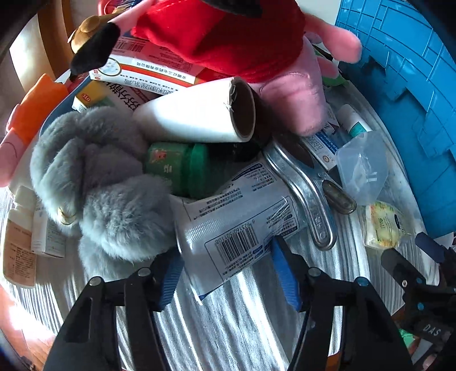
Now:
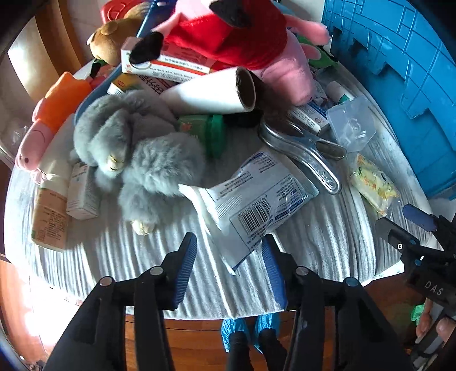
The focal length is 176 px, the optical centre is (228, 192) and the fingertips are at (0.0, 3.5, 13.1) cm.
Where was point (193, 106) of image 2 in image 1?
[170, 130]
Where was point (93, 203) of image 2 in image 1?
[57, 244]
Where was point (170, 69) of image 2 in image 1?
[145, 77]
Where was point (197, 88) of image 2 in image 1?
[176, 106]
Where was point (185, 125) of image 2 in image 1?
[158, 152]
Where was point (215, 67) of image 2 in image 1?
[203, 76]
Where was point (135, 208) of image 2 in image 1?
[96, 269]
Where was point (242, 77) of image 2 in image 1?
[239, 91]
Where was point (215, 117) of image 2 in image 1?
[197, 149]
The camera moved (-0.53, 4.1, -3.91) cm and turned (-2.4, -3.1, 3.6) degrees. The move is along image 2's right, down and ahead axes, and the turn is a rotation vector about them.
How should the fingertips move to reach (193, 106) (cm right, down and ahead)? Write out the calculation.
In image 1: (170, 130)
Lens distortion: too large to triangulate
Depth ~ 15.7 cm
Right of the camera ~ -3.4 cm
Down from the camera ~ -8.5 cm
From the fingertips = (right, down, depth) - fingertips = (-3.4, -8.5, 15.7) - (0.0, 3.5, 13.1) = (-3.4, -12.0, 2.6) cm
Between the fingers? no
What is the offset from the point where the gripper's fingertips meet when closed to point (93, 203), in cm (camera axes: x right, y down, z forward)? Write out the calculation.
In image 1: (57, 244)
Lens distortion: too large to triangulate
Depth ~ 14.1 cm
Right of the camera ~ -13.9 cm
Down from the camera ~ 1.1 cm
From the fingertips = (right, down, depth) - fingertips = (-13.9, 1.1, 14.1) - (0.0, 3.5, 13.1) = (-13.9, -2.4, 1.0) cm
Between the fingers? no
